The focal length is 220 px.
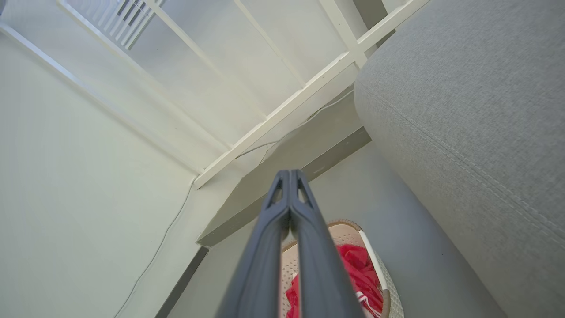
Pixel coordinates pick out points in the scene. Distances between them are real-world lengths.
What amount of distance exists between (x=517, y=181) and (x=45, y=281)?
1.18 m

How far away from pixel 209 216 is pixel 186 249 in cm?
16.8

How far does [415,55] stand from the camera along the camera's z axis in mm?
298

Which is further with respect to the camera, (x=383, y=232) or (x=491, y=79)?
(x=383, y=232)

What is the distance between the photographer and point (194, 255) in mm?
983

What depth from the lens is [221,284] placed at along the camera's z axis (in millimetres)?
797

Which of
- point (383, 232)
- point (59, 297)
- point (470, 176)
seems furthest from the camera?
point (59, 297)

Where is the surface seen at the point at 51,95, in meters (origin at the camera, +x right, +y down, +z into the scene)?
(-0.790, -0.221, 0.702)

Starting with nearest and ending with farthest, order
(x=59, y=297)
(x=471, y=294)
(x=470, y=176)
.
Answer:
(x=470, y=176) < (x=471, y=294) < (x=59, y=297)

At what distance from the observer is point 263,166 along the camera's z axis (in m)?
1.02

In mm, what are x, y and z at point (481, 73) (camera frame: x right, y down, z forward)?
(193, -83, 201)

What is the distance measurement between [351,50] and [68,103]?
0.99 meters

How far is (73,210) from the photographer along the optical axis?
734 mm

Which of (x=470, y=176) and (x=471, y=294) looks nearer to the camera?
(x=470, y=176)

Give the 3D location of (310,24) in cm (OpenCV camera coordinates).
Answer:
(11.1, -52.9, 83.5)

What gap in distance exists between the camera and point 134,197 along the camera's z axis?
845 millimetres

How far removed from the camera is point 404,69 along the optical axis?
0.30 metres

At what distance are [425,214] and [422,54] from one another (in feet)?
1.11

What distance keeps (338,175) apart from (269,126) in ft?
1.05

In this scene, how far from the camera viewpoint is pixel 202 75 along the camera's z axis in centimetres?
93.7

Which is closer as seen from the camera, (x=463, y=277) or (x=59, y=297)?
(x=463, y=277)

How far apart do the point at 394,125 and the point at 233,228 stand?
0.83 meters

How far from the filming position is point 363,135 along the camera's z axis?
0.72m
